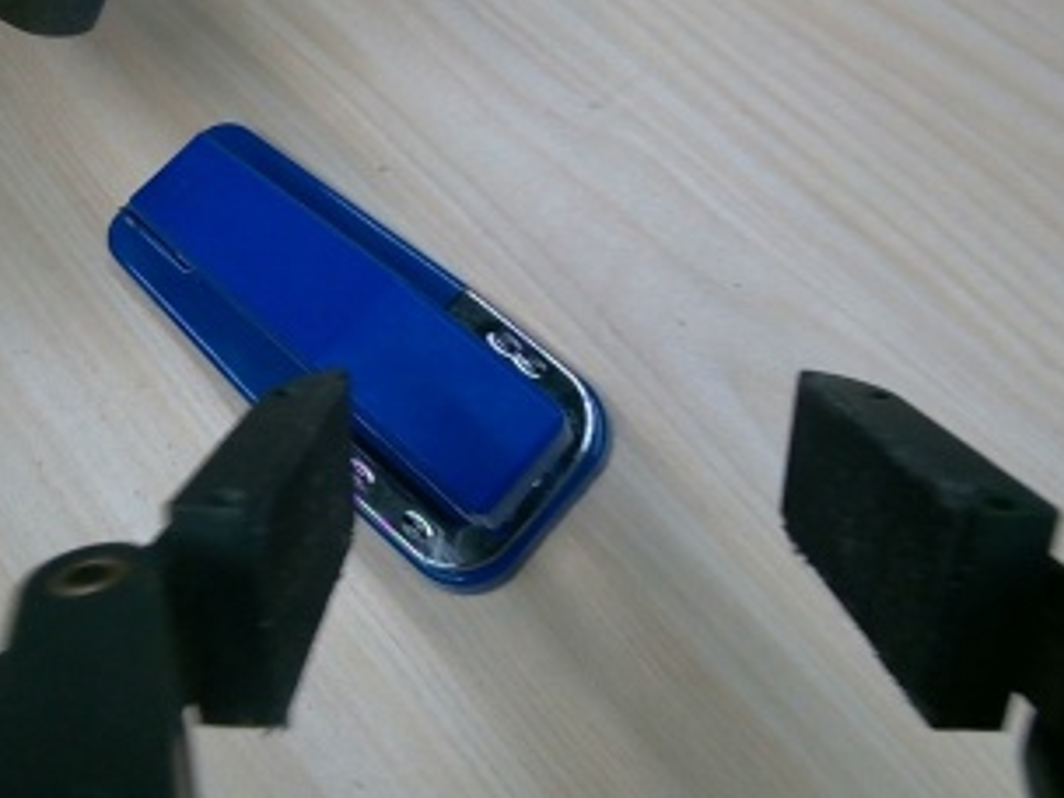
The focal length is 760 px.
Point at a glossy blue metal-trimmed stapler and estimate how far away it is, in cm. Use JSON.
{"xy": [351, 344], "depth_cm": 17.1}
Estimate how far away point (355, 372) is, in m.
0.168
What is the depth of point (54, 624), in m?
0.060
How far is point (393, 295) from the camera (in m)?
0.173
